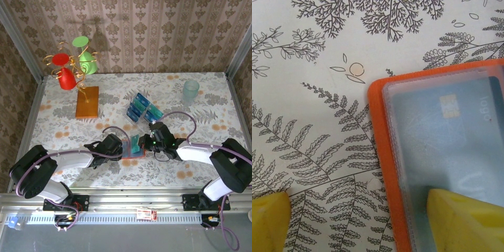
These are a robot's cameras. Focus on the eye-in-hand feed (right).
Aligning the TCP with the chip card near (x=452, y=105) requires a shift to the right.
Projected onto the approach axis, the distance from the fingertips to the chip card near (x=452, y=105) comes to 0.023 m.
